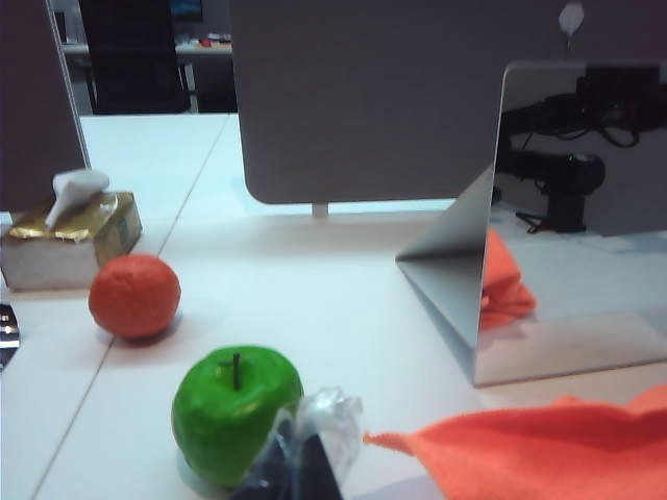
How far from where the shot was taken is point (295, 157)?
62.9 centimetres

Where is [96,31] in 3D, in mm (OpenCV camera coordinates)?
(-1309, -1169, 2526)

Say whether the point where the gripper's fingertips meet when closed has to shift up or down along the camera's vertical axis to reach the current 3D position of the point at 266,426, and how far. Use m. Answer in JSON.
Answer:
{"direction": "down", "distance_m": 0.061}

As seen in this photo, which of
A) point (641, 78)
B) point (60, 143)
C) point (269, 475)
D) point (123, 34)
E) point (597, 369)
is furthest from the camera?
point (123, 34)

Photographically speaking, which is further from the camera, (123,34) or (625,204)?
(123,34)

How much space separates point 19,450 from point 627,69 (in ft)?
1.550

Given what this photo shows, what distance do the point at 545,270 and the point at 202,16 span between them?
376.2cm

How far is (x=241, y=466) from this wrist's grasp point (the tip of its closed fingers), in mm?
197

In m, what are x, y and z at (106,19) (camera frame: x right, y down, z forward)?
(-1.244, -1.227, 2.507)

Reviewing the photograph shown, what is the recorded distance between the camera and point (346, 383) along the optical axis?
0.377 meters

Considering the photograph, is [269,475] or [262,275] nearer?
[269,475]

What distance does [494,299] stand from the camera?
359 millimetres

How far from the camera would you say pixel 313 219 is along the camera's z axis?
0.669 meters

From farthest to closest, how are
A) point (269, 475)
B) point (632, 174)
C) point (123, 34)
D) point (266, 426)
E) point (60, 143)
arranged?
point (123, 34)
point (60, 143)
point (632, 174)
point (266, 426)
point (269, 475)

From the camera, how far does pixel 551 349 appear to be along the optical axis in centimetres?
37.7

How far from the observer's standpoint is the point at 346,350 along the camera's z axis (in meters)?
0.415

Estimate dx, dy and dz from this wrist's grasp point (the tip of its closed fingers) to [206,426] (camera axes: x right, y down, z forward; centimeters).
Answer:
(-6.6, 5.9, 16.8)

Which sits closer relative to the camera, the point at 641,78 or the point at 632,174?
the point at 641,78

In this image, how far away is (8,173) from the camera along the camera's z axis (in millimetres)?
598

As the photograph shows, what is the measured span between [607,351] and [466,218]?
158mm

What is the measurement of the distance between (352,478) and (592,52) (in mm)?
588

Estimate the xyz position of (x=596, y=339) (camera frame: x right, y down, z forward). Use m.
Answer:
(0.204, 0.071, 0.383)

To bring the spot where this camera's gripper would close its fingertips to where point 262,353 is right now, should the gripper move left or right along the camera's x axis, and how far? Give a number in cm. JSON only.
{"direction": "left", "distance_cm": 4.2}

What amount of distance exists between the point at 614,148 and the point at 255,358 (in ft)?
0.931

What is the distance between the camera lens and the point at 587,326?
0.377 metres

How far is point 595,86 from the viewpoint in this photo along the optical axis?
30.4cm

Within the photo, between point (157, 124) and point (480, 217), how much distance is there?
99.9cm
